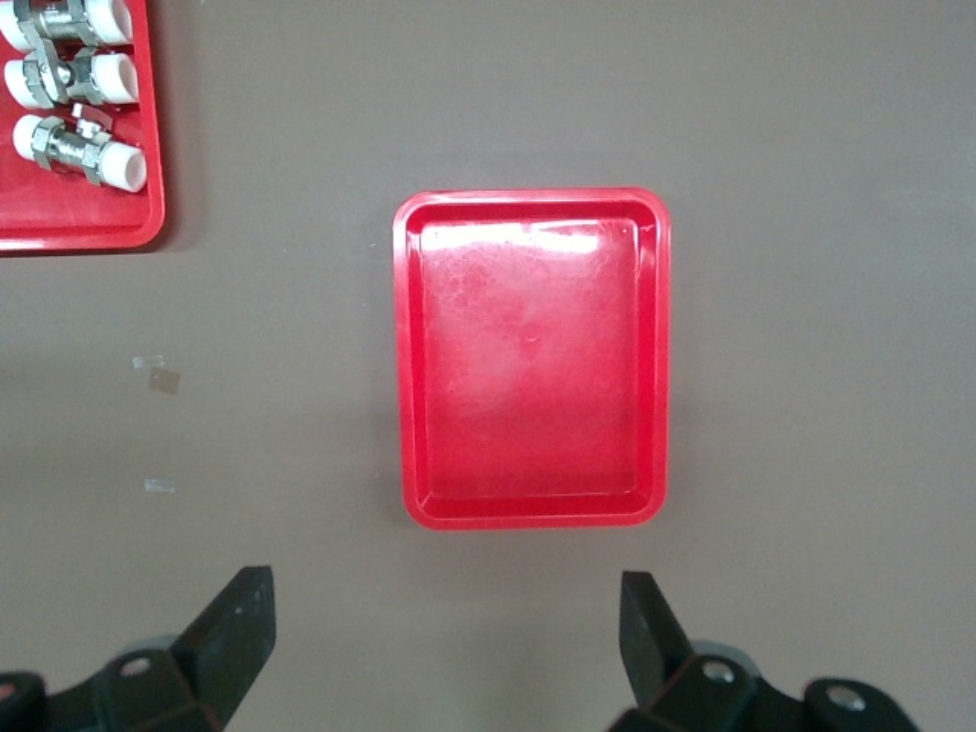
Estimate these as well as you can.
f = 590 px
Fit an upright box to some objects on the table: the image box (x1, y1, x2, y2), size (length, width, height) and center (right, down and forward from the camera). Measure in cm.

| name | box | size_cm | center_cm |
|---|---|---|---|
| red plastic tray | [393, 189, 669, 529] | [32.8, 26.0, 3.1] | [4.4, -0.4, 59.0] |

